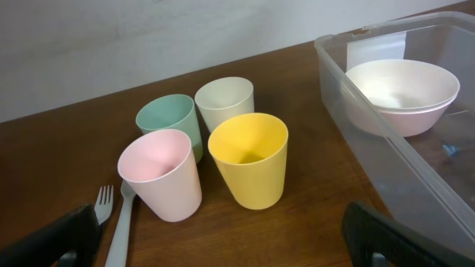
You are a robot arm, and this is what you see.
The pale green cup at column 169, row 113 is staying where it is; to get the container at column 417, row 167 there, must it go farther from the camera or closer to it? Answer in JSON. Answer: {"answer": "farther"}
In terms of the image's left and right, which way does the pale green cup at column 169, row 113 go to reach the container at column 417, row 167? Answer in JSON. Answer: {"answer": "right"}
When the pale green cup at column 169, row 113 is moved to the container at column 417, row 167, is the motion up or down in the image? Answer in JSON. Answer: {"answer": "down"}
